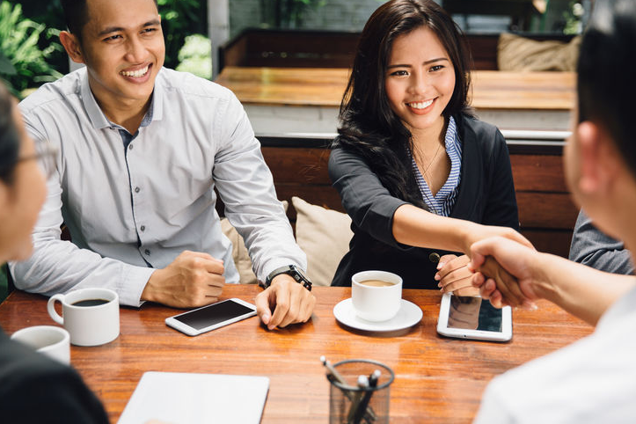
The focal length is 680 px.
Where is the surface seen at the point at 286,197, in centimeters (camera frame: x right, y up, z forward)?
(-12, 6, 259)

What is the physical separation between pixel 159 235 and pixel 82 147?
33 centimetres

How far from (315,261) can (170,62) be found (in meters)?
4.75

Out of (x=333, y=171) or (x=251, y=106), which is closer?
(x=333, y=171)

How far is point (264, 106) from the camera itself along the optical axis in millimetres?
3643

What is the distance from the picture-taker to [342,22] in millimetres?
8897

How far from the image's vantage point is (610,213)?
69 cm

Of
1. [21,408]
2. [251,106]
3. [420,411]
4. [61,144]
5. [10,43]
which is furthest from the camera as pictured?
[10,43]

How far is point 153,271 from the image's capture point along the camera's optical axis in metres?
1.58

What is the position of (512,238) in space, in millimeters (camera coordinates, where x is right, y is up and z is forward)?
(440, -61, 1535)

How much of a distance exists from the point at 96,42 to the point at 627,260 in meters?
1.46

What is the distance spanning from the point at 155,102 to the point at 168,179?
0.73ft

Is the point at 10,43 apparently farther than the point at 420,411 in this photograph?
Yes

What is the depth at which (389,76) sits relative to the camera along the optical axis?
6.42 feet

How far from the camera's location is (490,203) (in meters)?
2.06

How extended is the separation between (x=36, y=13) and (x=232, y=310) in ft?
17.6

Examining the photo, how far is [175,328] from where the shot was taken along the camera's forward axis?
142cm

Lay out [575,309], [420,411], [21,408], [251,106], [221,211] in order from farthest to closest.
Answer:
[251,106], [221,211], [575,309], [420,411], [21,408]

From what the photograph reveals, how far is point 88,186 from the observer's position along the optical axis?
1.89 meters

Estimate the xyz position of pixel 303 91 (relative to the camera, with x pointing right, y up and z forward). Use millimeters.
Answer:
(-80, 687, 3870)

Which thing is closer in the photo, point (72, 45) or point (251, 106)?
point (72, 45)

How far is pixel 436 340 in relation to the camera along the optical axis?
1383 millimetres

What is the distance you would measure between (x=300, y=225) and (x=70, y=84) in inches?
37.0
